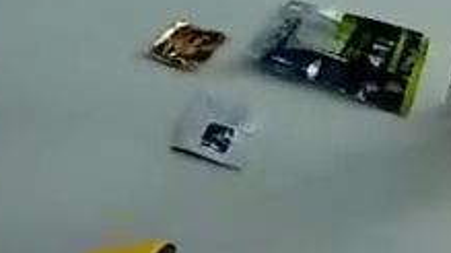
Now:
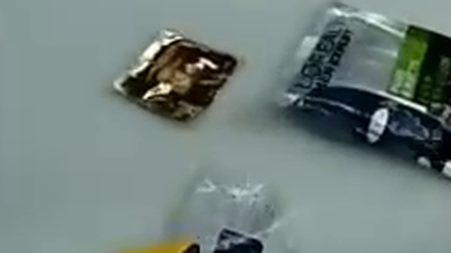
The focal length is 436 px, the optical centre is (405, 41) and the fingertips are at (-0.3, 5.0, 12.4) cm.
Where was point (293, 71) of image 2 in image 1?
[261, 41]
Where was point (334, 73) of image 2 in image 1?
[288, 40]
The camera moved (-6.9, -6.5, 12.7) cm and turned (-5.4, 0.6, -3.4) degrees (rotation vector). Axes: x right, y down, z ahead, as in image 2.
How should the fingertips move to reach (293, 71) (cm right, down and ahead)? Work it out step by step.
Match in image 1: (261, 41)
Lens distortion: small
Corrected for the turn = (261, 41) rotated by (5.4, -0.6, 3.4) degrees = (257, -9)
Parallax in y = -9 − 71 = -80 px
Pixels from centre = -9 − 41 = -50 px
Depth = (focal length × move down − pixels from centre × move ahead) / parallax = (436 × (-6.5) − (-50) × 12.7) / (-80) = (-2834 − (-635)) / (-80) = -2199 / (-80) = 27.5 cm
Right of the camera ≈ -7.3 cm
Down from the camera ≈ 2.0 cm
Offset = (right, down, depth) − fingertips = (-7.3, 2.0, 27.5) − (-0.3, 5.0, 12.4) = (-7.0, -3.0, 15.1) cm
Between the fingers? no
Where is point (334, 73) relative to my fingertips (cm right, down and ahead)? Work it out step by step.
Match in image 1: (288, 40)
Lens distortion: small
Corrected for the turn = (288, 40) rotated by (5.4, -0.6, 3.4) degrees = (284, -8)
Parallax in y = -8 − 73 = -81 px
Pixels from centre = -8 − 41 = -49 px
Depth = (focal length × move down − pixels from centre × move ahead) / parallax = (436 × (-6.5) − (-49) × 12.7) / (-81) = (-2834 − (-622.3)) / (-81) = -2211.7 / (-81) = 27.3 cm
Right of the camera = (x − centre x) × depth / focal length = (334 − 405) × 27.3 / 436 = -4.4 cm
Down from the camera = (y − centre y) × depth / focal length = (73 − 41) × 27.3 / 436 = 2.0 cm
Offset = (right, down, depth) − fingertips = (-4.4, 2.0, 27.3) − (-0.3, 5.0, 12.4) = (-4.1, -3.0, 14.9) cm
Between the fingers? no
